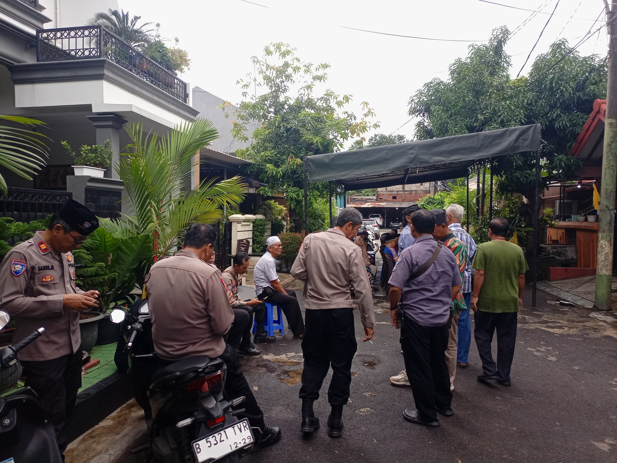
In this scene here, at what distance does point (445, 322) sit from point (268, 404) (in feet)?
5.78

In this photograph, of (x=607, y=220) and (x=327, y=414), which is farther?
(x=607, y=220)

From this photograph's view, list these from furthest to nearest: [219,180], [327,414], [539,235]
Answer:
[219,180], [539,235], [327,414]

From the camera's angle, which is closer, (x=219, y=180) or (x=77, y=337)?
(x=77, y=337)

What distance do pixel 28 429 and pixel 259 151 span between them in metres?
13.9

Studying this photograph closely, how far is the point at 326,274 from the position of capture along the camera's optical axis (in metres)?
3.44

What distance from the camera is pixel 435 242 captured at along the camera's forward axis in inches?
143

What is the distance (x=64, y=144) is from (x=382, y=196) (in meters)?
36.7

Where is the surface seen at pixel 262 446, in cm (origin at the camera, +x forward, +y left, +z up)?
(320, 34, -161)

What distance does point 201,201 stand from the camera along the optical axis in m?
5.55

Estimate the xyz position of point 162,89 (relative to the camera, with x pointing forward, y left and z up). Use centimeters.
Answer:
(1098, 373, 363)

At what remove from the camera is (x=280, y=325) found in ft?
20.1

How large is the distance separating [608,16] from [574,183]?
6.53 m

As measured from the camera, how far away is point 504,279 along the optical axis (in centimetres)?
435

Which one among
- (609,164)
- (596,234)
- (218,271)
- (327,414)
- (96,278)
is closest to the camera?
(218,271)

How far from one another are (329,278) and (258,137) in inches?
529

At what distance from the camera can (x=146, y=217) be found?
535 centimetres

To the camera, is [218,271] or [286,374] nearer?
[218,271]

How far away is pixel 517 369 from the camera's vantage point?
481 centimetres

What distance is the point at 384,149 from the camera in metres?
7.60

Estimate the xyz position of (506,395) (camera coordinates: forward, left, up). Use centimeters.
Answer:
(412, -190, -157)

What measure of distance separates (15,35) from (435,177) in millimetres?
10094

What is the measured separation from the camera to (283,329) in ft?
20.1
